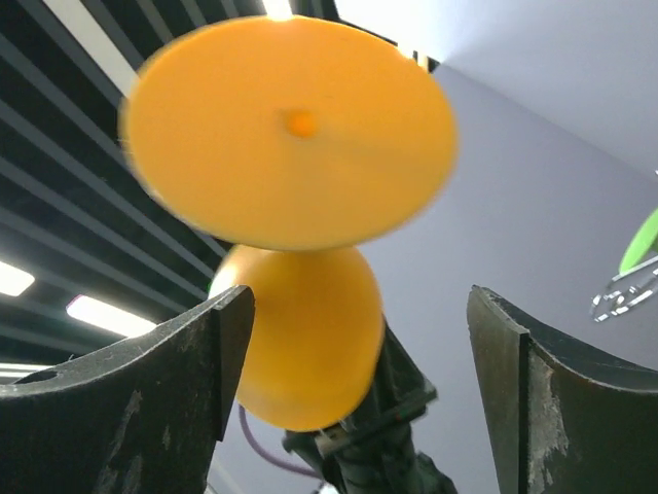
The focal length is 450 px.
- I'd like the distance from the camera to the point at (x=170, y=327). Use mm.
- 111 mm
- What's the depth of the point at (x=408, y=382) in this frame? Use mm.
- 255 mm
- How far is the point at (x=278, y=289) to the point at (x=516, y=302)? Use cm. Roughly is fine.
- 76 cm
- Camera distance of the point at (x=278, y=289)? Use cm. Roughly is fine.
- 17 cm
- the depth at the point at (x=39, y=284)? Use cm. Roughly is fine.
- 221 cm
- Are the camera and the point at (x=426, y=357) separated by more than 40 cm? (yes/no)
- yes
